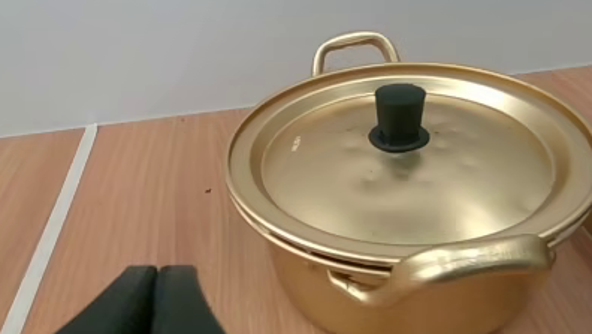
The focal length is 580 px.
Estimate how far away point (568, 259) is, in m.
0.30
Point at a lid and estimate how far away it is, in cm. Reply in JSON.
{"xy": [355, 165], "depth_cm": 26.7}
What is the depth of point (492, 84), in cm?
31.4
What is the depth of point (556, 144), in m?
0.27
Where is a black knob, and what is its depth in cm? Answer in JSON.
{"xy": [398, 134], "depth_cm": 26.9}
